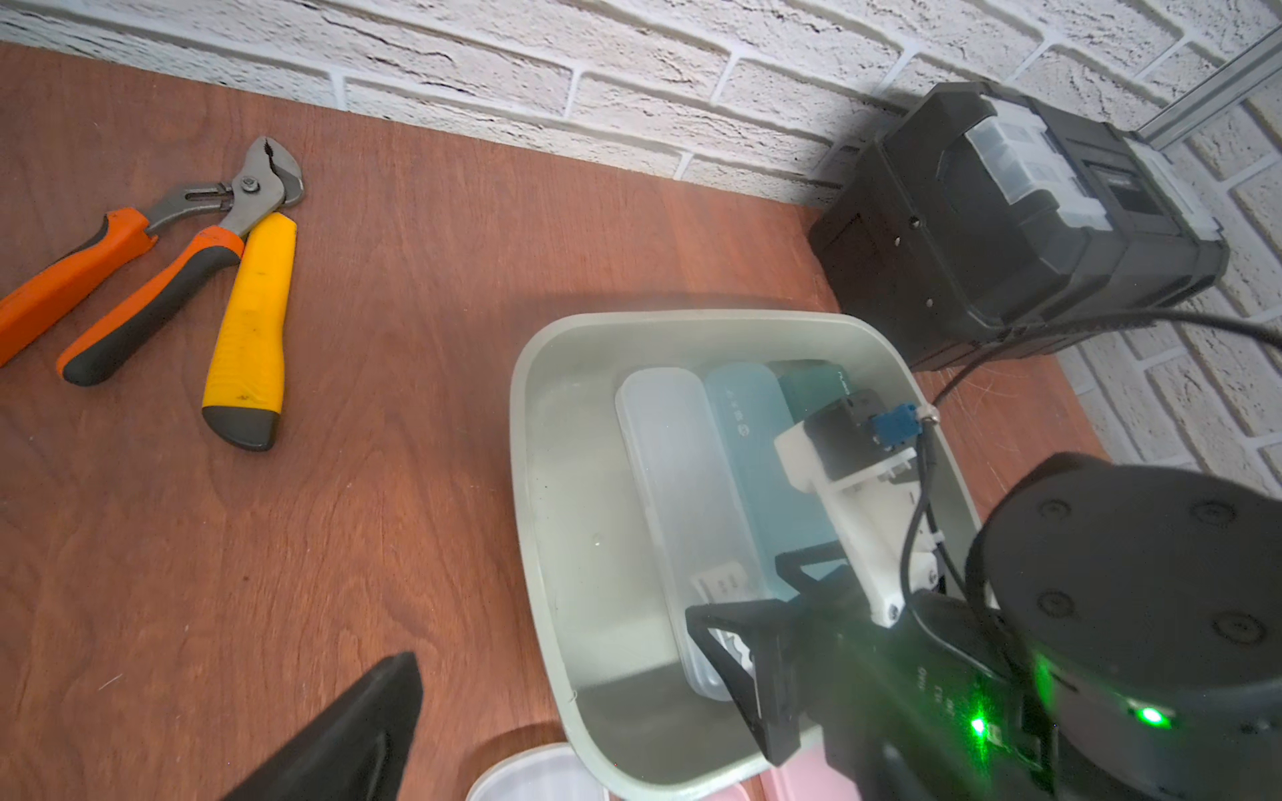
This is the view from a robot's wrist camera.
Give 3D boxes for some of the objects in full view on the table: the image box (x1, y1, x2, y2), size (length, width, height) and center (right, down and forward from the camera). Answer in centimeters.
1. yellow utility knife: [202, 212, 296, 451]; [15.0, 3.5, 1.8]; [-23.0, -4.3, 27.1] cm

